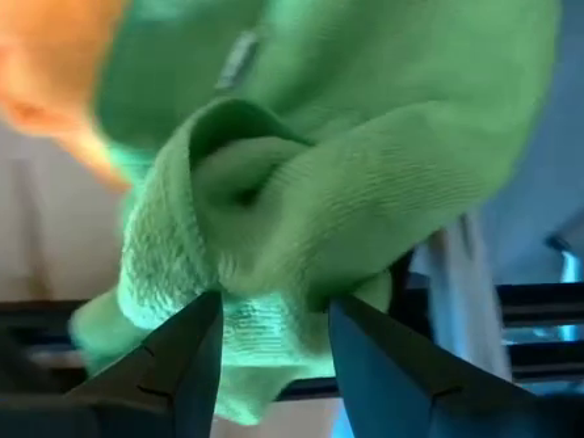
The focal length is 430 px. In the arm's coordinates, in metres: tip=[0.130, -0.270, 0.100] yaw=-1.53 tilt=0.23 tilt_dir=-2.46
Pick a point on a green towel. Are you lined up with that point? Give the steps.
Green towel: at (301, 171)
Where the gripper would land: (278, 305)
Error right in the image ≈ 0.011 m
Error up in the image ≈ 0.027 m
Image right, in the arm's axes = (cos(yaw), sin(yaw)) = (cos(-1.53), sin(-1.53)) = (0.041, -0.999)
Image up, in the arm's axes = (-sin(yaw), cos(yaw)) = (0.999, 0.041)
Move = error right × image right + error up × image up = 0.011 × (0.041, -0.999) + 0.027 × (0.999, 0.041) = (0.027, -0.010) m
Target = tip + move = (0.130, -0.270) + (0.027, -0.010) = (0.157, -0.280) m
Length of the move = √(0.027² + (-0.010)²) = 0.029 m
Lined up (within 0.02 m)? 0.029 ≥ 0.02, so no
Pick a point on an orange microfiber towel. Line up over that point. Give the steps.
Orange microfiber towel: at (33, 41)
Where the gripper would land: (278, 305)
Error right in the image ≈ -0.068 m
Error up in the image ≈ 0.059 m
Image right, in the arm's axes = (cos(yaw), sin(yaw)) = (cos(-1.53), sin(-1.53)) = (0.041, -0.999)
Image up, in the arm's axes = (-sin(yaw), cos(yaw)) = (0.999, 0.041)
Move = error right × image right + error up × image up = -0.068 × (0.041, -0.999) + 0.059 × (0.999, 0.041) = (0.056, 0.070) m
Target = tip + move = (0.130, -0.270) + (0.056, 0.070) = (0.186, -0.200) m
Length of the move = √(0.056² + 0.070²) = 0.090 m
Lined up already (within 0.02 m)? 0.090 ≥ 0.02, so no
